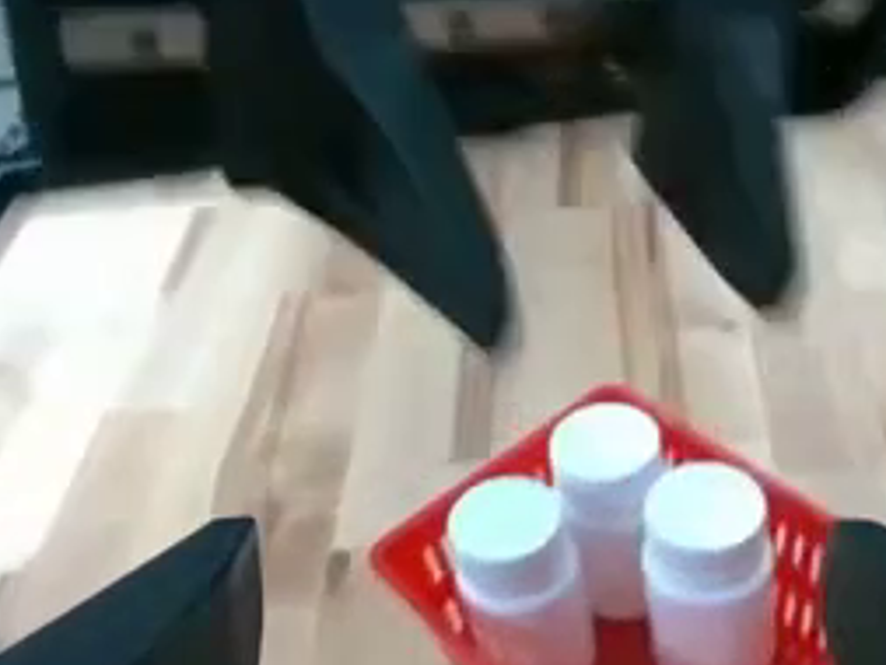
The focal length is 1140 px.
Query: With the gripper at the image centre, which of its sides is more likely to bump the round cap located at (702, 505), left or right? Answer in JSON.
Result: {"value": "right"}
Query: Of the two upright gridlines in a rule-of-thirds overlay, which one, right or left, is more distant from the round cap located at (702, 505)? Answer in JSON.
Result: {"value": "left"}
